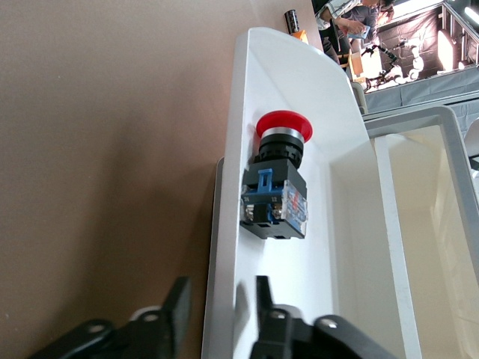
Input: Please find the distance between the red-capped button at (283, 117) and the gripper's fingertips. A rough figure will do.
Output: ~12 centimetres.
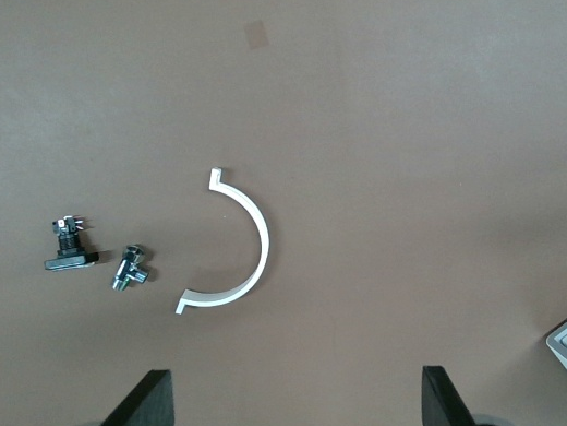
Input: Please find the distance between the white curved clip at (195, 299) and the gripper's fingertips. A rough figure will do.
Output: ~42 centimetres.
